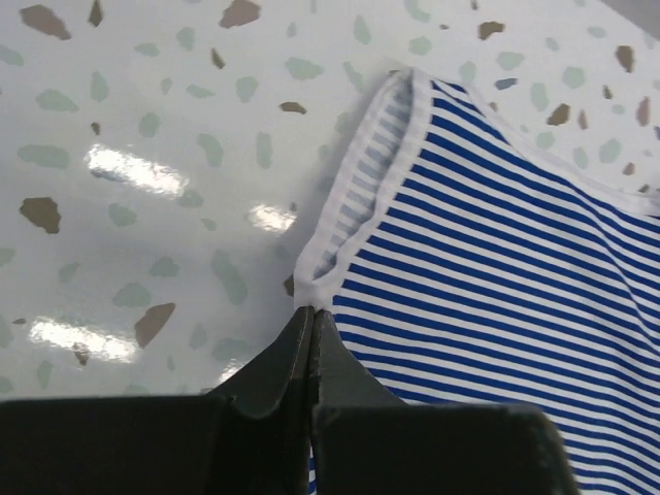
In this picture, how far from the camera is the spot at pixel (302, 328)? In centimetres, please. About 11.9 cm
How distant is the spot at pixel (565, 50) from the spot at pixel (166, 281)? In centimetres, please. About 28.7 cm
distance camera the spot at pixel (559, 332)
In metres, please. About 0.268 m
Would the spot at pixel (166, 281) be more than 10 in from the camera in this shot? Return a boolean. False
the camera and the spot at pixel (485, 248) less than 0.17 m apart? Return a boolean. False
